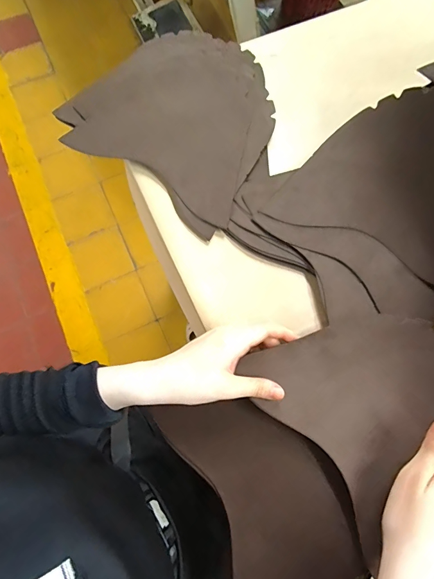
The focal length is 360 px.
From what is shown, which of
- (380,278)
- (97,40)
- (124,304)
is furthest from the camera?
(97,40)

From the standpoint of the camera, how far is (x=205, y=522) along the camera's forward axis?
0.489m

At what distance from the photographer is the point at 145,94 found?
53.8 cm

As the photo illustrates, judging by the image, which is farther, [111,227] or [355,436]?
[111,227]

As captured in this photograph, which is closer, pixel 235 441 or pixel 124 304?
pixel 235 441

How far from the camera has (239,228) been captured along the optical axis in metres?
0.473

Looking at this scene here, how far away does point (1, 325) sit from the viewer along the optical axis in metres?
1.201

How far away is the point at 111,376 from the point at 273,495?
0.198m

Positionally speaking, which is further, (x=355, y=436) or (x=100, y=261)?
(x=100, y=261)

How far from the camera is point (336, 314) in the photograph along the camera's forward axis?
16.37 inches

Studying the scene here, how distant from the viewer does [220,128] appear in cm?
51.4

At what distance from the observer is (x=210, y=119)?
0.519m

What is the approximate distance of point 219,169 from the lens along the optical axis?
492 millimetres

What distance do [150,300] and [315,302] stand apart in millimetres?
858

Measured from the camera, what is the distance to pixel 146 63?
0.550 meters

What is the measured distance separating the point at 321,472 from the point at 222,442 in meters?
0.100

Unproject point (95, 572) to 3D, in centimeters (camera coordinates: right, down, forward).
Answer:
(-7.9, 18.3, 23.4)

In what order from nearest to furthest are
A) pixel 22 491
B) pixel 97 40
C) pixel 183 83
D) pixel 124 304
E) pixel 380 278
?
pixel 22 491 → pixel 380 278 → pixel 183 83 → pixel 124 304 → pixel 97 40

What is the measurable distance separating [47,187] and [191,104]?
1.003 m

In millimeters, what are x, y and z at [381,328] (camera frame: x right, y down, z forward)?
(182, 43, 399)

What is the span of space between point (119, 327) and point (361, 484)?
3.215 ft

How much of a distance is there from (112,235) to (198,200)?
0.908 meters

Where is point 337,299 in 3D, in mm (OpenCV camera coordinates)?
(142, 12, 425)
